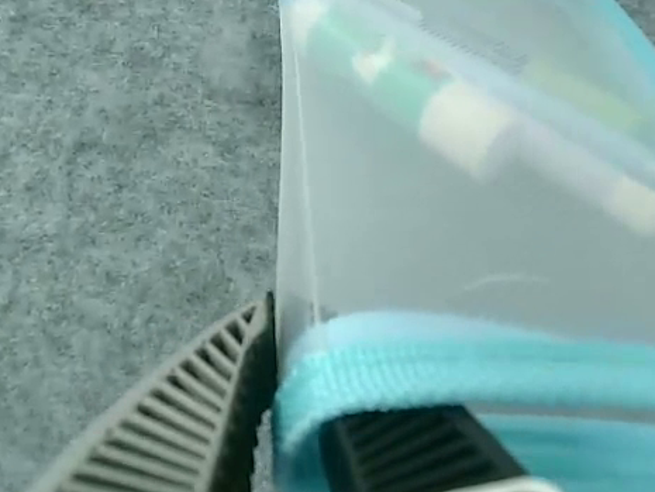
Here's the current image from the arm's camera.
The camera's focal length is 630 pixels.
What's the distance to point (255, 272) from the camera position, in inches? 7.6 inches
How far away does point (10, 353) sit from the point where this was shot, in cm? 18.5 centimetres
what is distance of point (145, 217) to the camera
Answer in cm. 19.9 centimetres
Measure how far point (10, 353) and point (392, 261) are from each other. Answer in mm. 112 millimetres
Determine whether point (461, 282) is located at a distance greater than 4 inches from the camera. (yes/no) yes
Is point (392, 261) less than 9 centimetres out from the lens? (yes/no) no
